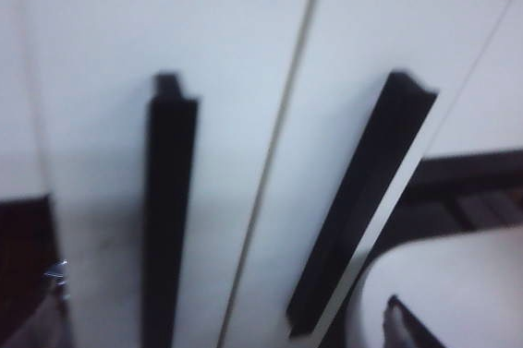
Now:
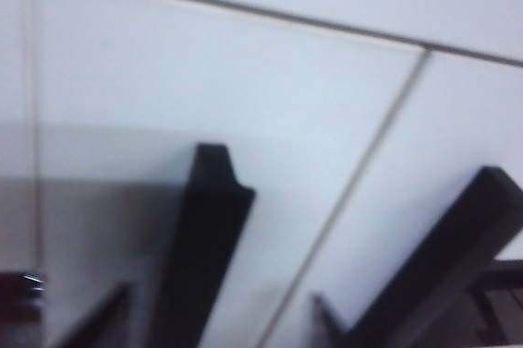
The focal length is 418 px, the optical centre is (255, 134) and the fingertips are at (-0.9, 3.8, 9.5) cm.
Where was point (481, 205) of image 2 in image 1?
[393, 103]
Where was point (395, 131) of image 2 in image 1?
[308, 50]
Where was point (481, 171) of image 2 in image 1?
[390, 76]
